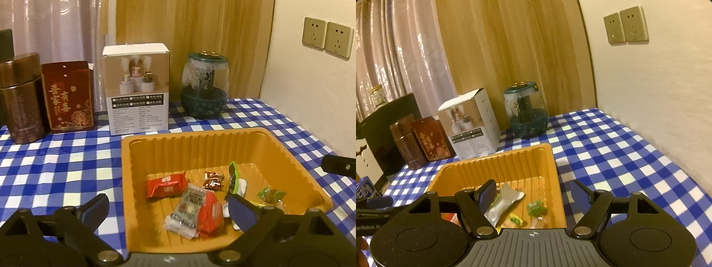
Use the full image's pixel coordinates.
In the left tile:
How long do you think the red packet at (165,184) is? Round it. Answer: 6cm
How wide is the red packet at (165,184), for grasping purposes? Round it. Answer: 3cm
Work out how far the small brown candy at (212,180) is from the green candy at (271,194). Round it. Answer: 10cm
